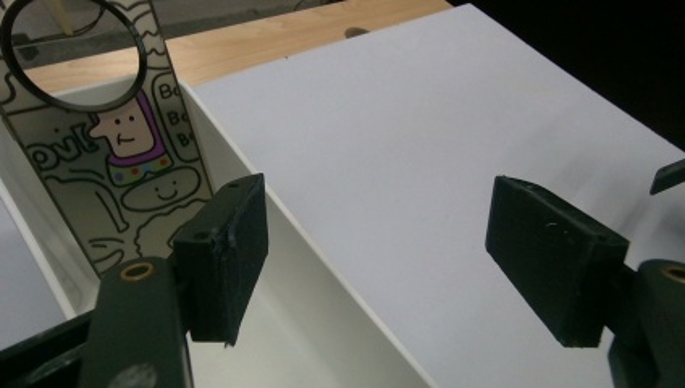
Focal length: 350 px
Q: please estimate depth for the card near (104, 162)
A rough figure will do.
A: 189 mm.
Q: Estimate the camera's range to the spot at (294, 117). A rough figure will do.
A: I'd estimate 350 mm.
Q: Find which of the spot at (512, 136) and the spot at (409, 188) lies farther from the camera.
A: the spot at (512, 136)
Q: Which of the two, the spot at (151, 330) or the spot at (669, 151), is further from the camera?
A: The spot at (669, 151), by depth.
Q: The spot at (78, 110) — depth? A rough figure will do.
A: Somewhere near 174 mm.
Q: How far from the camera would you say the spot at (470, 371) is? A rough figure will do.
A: Looks like 251 mm.
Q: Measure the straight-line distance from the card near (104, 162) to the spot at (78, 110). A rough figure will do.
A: roughly 29 mm
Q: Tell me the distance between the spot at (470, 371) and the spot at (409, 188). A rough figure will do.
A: ~159 mm
